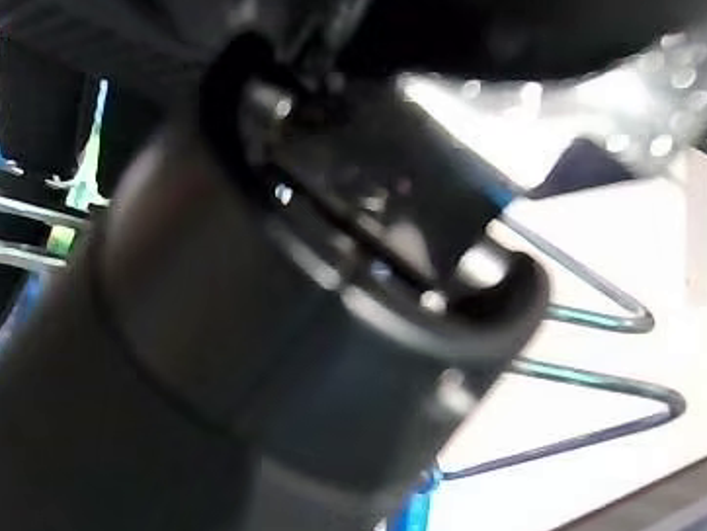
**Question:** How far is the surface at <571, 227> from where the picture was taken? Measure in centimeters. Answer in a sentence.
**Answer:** From the viewpoint of this photo, the surface at <571, 227> is 88.9 centimeters away.

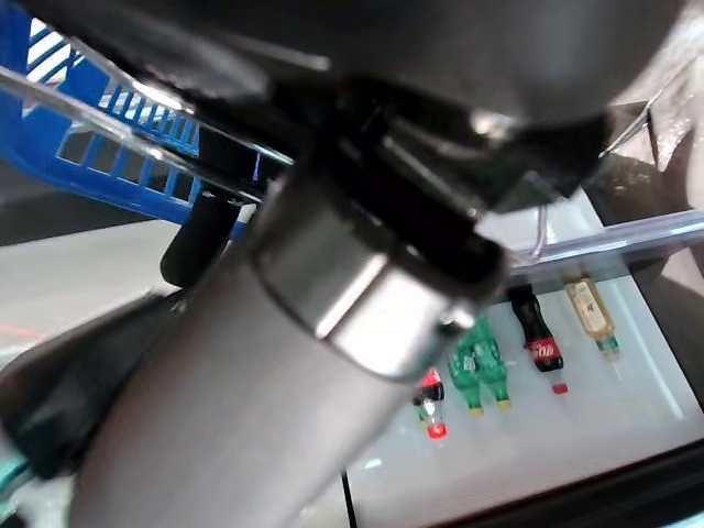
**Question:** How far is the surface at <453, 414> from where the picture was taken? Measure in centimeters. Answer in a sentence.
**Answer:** From the viewpoint of this photo, the surface at <453, 414> is 72.5 centimeters away.

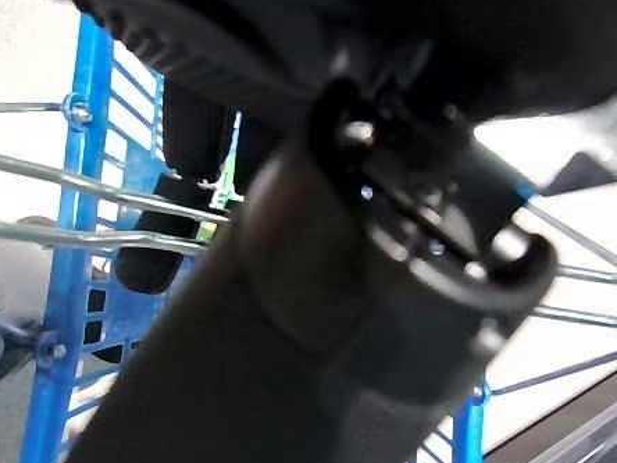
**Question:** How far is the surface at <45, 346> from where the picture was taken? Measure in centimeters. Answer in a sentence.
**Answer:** From the viewpoint of this photo, the surface at <45, 346> is 19.4 centimeters away.

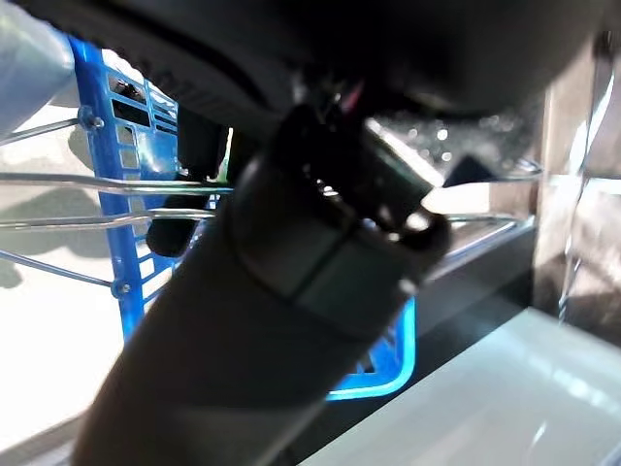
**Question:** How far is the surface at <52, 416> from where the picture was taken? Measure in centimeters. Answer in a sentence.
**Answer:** From the viewpoint of this photo, the surface at <52, 416> is 55.1 centimeters away.

